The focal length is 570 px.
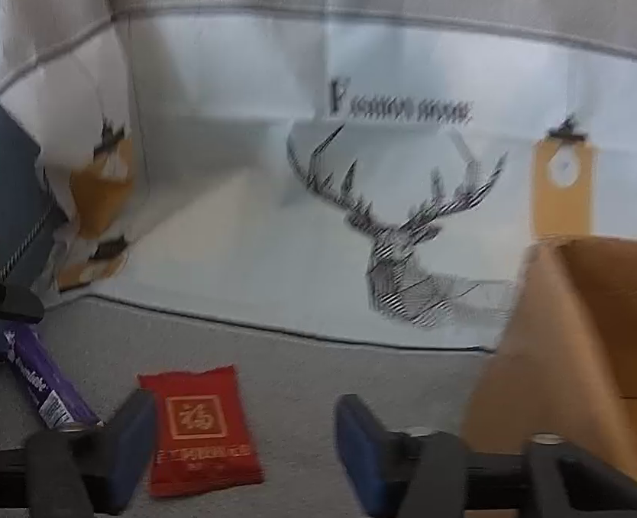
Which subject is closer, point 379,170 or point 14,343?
point 14,343

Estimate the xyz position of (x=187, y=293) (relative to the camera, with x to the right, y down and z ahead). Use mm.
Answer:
(-88, 23, 377)

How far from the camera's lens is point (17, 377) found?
0.288m

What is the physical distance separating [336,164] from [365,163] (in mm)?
26

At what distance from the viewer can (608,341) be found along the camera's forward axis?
0.275 metres

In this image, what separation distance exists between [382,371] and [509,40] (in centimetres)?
30.7

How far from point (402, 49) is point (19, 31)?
0.304 m

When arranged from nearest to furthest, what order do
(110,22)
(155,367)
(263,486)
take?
(263,486) → (155,367) → (110,22)

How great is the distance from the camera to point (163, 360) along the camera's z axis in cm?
32.7

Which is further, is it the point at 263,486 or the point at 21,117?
the point at 21,117

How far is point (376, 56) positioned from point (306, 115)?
0.264 feet

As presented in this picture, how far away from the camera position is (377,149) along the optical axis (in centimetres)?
48.3

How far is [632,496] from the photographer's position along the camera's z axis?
0.072 metres

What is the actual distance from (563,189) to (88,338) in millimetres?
410

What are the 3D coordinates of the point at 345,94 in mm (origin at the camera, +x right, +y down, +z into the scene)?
(24, -136, 460)

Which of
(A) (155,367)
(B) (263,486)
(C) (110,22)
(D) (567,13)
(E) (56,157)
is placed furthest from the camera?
(D) (567,13)

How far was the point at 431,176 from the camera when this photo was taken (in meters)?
0.490

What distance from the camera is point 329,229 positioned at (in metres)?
0.467

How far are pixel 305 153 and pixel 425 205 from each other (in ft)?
0.370

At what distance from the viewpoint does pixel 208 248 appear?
0.418 meters

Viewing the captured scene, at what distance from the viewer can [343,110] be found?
0.462 meters

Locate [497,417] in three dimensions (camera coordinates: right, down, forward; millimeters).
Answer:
(87, 74, 256)

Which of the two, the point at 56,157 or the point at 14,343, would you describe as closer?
the point at 14,343
